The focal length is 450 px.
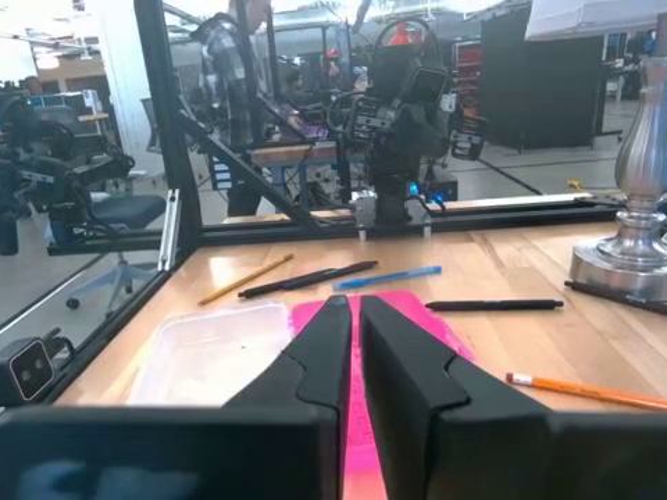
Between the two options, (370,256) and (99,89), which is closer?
(370,256)

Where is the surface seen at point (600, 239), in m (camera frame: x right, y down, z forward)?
(0.332, -0.013, 0.576)

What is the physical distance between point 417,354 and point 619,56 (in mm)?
5611

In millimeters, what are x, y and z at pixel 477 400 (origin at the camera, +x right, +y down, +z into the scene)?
(19, 20, 61)

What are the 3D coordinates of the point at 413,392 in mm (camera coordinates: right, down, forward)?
(12, 21, 68)

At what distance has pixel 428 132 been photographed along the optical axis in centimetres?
56.8

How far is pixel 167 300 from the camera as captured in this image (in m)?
0.599

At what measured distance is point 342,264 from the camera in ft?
2.214

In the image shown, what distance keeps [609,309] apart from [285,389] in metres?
0.526

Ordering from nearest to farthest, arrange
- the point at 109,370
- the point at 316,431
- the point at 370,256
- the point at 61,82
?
the point at 316,431, the point at 109,370, the point at 370,256, the point at 61,82

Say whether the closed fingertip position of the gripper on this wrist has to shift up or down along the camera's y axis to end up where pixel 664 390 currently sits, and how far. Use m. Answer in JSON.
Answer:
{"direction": "down", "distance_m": 0.093}

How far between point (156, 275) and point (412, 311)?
1.309ft

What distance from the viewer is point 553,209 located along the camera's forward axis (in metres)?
0.780

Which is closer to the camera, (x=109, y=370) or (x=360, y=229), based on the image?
(x=109, y=370)

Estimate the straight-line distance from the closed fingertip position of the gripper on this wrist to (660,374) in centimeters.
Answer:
39.1

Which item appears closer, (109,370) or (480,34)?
(109,370)

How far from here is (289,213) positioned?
0.778 m

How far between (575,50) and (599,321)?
5047 millimetres

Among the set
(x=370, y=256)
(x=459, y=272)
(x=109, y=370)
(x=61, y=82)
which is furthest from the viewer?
(x=61, y=82)

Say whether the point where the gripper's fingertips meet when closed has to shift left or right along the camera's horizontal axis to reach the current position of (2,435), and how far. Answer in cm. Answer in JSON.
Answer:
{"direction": "left", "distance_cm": 2.9}

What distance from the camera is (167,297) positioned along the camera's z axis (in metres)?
0.609

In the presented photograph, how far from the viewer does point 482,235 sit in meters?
0.743

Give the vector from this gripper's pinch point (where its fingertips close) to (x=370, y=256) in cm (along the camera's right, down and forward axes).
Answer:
(5.1, -0.9, 58.7)

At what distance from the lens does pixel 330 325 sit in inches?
3.46

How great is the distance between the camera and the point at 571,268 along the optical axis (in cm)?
57.2

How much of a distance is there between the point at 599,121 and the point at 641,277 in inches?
201.94

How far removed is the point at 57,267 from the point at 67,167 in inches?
125.02
